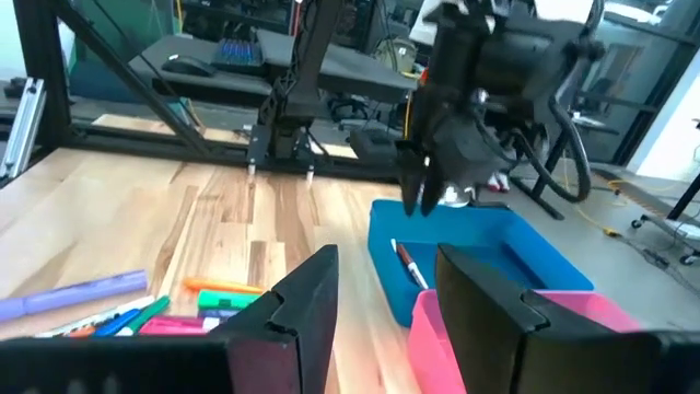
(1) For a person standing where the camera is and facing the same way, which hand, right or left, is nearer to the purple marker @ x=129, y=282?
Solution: Left.
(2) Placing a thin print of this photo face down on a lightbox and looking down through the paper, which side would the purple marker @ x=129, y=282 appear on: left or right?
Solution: Right.
